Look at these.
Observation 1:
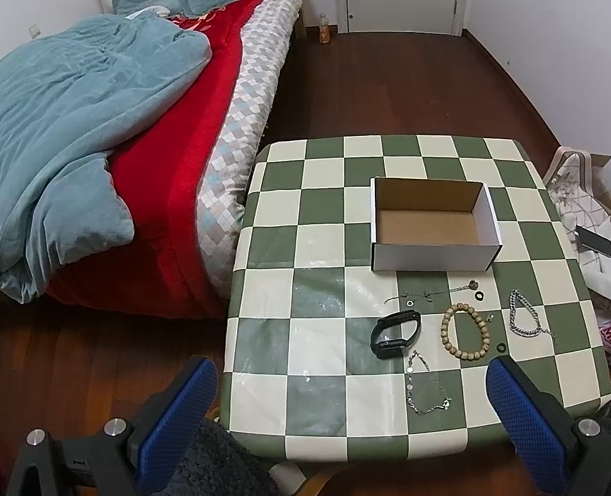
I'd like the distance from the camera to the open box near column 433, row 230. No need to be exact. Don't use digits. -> Fifty centimetres
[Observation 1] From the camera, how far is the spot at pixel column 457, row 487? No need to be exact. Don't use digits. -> Fifty-nine centimetres
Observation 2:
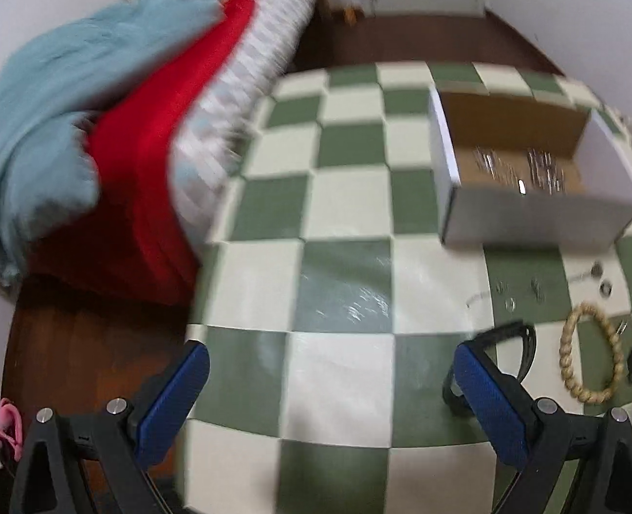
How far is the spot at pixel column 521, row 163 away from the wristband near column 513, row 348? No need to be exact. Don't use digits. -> Nineteen centimetres
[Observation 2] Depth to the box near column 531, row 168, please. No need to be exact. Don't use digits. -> Twenty-four centimetres
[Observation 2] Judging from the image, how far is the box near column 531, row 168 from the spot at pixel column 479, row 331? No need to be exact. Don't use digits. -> Eighteen centimetres
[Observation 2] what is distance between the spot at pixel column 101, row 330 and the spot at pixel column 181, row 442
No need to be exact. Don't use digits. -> Eighty-nine centimetres
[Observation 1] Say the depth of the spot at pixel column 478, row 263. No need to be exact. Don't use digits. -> Forty-three centimetres
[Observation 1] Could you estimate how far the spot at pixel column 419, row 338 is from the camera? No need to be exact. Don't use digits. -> Forty-one centimetres
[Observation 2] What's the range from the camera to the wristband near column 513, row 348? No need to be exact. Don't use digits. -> Seventeen centimetres
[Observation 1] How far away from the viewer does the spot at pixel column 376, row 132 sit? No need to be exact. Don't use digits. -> One hundred thirty-five centimetres
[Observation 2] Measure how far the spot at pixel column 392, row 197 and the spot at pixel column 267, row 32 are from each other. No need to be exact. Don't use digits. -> Sixty-one centimetres
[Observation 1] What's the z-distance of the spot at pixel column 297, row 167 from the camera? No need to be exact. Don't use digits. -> Sixty-two centimetres
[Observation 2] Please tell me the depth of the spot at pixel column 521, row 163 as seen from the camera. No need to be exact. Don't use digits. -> Twenty-four centimetres
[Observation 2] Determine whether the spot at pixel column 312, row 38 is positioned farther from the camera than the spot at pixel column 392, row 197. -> Yes
